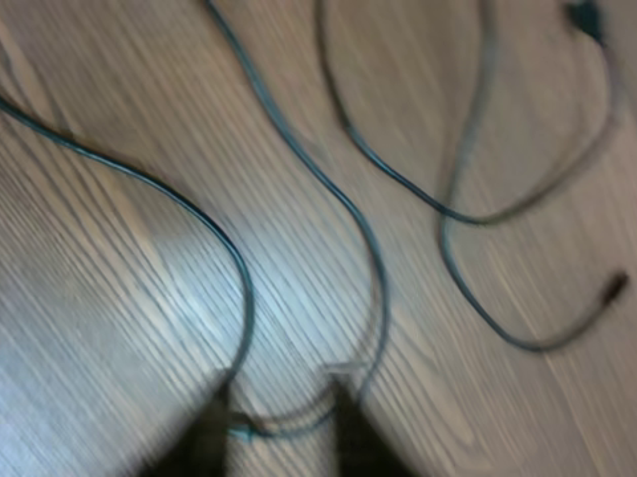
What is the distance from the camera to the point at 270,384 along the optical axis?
0.958ft

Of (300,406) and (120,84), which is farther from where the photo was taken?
(300,406)

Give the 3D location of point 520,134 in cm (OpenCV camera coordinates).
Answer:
(15.3, -7.9, 33.9)

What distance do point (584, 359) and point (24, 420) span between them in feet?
1.42

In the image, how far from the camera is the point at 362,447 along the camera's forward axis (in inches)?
2.49

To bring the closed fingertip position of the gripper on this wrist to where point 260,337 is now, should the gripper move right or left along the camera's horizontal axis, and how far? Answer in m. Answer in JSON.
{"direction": "left", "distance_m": 0.031}

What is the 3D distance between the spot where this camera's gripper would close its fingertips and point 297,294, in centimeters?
19.6

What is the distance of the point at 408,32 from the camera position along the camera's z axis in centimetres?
29.6

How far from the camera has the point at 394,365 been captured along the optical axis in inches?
12.78

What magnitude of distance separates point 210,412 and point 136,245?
204 millimetres

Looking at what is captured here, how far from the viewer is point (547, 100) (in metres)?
0.34

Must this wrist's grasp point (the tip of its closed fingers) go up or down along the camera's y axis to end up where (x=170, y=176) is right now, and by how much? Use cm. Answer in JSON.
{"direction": "up", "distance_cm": 7.1}

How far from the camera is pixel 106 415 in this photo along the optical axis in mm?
257

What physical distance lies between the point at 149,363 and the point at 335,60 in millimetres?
227

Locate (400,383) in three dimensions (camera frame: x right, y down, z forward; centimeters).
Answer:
(6.1, 10.9, 32.8)

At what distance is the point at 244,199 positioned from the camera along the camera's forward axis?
27.1 centimetres

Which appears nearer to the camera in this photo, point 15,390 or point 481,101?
point 15,390

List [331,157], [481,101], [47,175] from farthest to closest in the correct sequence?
[481,101] > [331,157] > [47,175]

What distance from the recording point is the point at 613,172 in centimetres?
37.6

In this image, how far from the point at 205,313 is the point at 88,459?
115mm

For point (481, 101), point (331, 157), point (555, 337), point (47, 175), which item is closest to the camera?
point (47, 175)

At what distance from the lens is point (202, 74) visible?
0.25 metres

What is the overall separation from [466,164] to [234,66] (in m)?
0.18

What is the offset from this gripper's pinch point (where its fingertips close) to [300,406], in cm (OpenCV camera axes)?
(-0.5, 8.4, 20.7)

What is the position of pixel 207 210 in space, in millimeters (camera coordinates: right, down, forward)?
(-69, -18, 263)

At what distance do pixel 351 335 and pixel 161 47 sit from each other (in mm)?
223
